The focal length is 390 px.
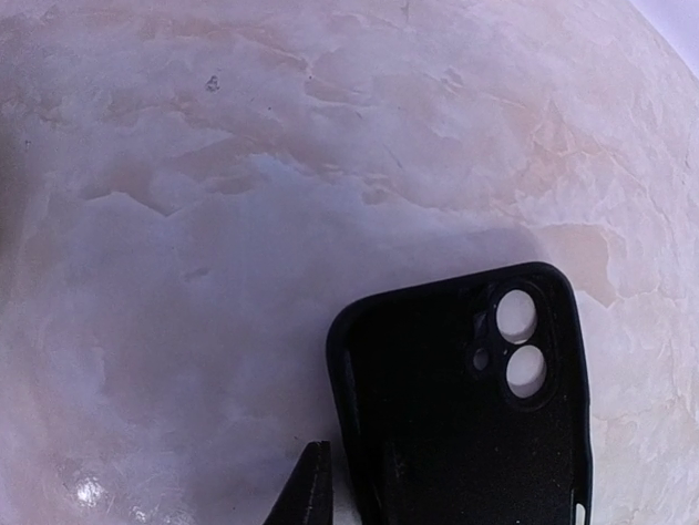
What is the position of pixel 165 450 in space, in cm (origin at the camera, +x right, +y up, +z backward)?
(-5.0, -5.0, -8.9)

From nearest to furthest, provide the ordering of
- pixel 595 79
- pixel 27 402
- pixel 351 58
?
1. pixel 27 402
2. pixel 351 58
3. pixel 595 79

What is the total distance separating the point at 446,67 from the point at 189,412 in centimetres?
13.4

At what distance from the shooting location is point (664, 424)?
0.413 ft

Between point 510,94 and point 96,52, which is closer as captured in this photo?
point 96,52

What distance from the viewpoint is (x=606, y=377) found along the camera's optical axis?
4.73 inches

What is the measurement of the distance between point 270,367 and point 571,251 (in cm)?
10.5

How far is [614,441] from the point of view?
11.8 cm

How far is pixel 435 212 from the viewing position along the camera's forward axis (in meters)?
0.113

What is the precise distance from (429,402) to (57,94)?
0.149 meters

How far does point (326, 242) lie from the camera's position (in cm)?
10.5

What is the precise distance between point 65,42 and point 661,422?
28.1cm

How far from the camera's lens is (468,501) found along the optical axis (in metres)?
0.102

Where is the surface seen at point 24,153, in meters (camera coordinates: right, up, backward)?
(-0.101, 0.034, -0.089)

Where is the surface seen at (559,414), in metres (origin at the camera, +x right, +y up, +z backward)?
(0.069, -0.050, -0.110)

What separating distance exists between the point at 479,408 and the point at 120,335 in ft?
0.336

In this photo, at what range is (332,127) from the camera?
4.31 inches

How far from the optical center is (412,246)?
0.110 metres

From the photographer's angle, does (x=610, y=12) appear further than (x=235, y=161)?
Yes

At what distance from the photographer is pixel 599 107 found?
0.136 m

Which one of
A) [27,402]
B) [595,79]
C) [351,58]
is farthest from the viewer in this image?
[595,79]

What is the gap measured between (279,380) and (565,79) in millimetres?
156

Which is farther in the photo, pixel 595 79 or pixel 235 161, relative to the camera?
pixel 595 79
